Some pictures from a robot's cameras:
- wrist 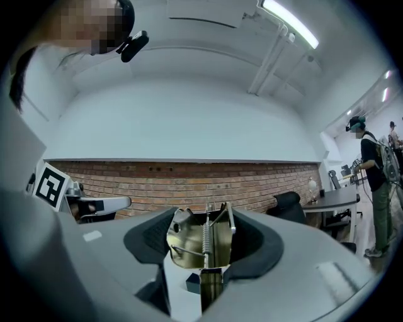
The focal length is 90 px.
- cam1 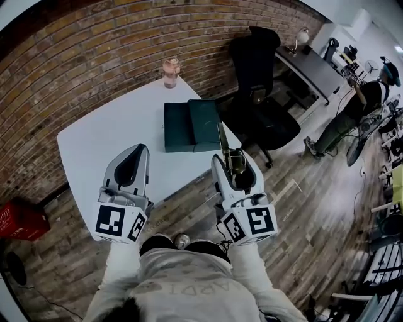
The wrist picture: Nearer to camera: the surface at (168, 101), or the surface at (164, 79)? The surface at (168, 101).
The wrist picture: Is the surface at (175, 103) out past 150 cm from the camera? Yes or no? No.
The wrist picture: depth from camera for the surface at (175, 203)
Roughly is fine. Approx. 78 cm.
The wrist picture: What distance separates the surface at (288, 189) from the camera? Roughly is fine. Approx. 102 cm.
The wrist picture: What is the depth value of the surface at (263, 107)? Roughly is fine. Approx. 135 cm.
